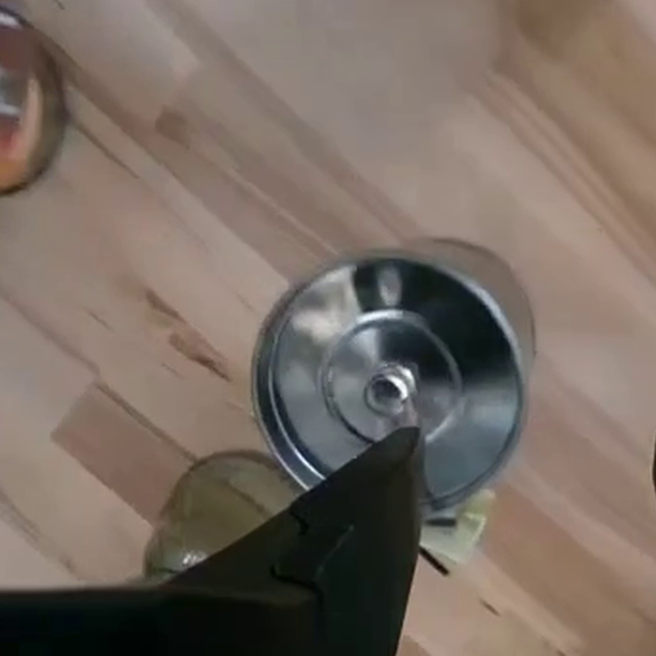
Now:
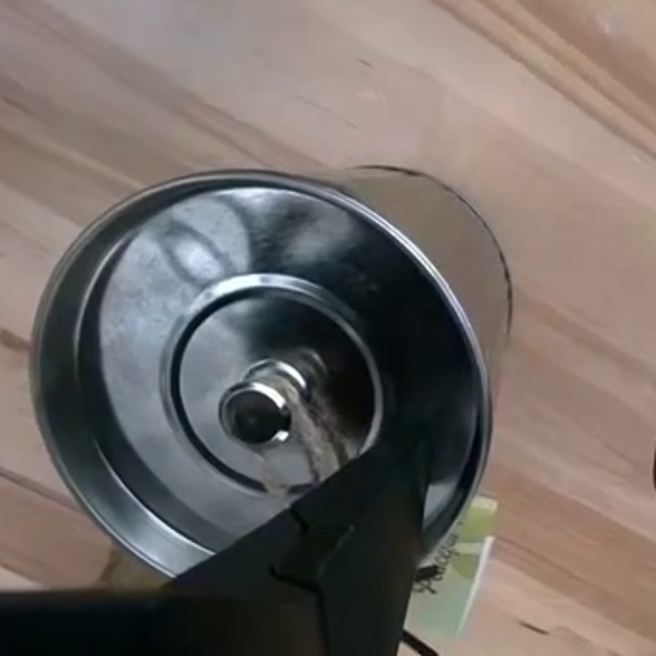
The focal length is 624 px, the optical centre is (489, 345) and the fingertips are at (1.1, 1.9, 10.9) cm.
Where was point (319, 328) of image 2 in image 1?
[426, 351]
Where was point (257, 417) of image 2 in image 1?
[385, 396]
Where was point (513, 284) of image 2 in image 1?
[536, 346]
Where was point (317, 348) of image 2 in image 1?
[419, 362]
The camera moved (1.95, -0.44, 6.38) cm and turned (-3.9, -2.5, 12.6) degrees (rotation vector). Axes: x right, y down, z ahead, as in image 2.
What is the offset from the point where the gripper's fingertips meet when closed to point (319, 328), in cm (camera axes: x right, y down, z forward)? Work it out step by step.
Same point in image 1: (426, 351)
Lens distortion: small
With the camera's turn undone = (426, 351) rotated by (3.9, 2.5, -12.6) degrees = (451, 319)
Parallax in x = 451 - 319 = 132 px
Pixels from centre = 451 - 489 = -38 px
Depth = (focal length * move right - pixels from centre * move ahead) / parallax = (624 * 1.95 - (-38) * 6.38) / 132 = (1216.8 - (-242.44)) / 132 = 1459.24 / 132 = 11.1 cm
Right of the camera = (x - centre x) * depth / focal length = (319 - 489) * 11.1 / 624 = -3.0 cm
Down from the camera = (y - centre y) * depth / focal length = (328 - 345) * 11.1 / 624 = -0.3 cm
Offset = (right, down, depth) - fingertips = (-3.0, -0.3, 11.1) - (1.1, 1.9, 10.9) = (-4.1, -2.2, 0.2) cm
Would closing now pinch that exact spot? no
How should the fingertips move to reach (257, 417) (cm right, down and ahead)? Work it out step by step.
Same point in image 1: (385, 396)
Lens distortion: small
With the camera's turn undone = (385, 396) rotated by (3.9, 2.5, -12.6) degrees = (422, 372)
Parallax in x = 422 - 257 = 165 px
Pixels from centre = 422 - 489 = -67 px
Depth = (focal length * move right - pixels from centre * move ahead) / parallax = (624 * 1.95 - (-67) * 6.38) / 165 = (1216.8 - (-427.46)) / 165 = 1644.26 / 165 = 10.0 cm
Right of the camera = (x - centre x) * depth / focal length = (257 - 489) * 10.0 / 624 = -3.7 cm
Down from the camera = (y - centre y) * depth / focal length = (417 - 345) * 10.0 / 624 = 1.2 cm
Offset = (right, down, depth) - fingertips = (-3.7, 1.2, 10.0) - (1.1, 1.9, 10.9) = (-4.8, -0.7, -0.9) cm
Would closing now pinch that exact spot? maybe
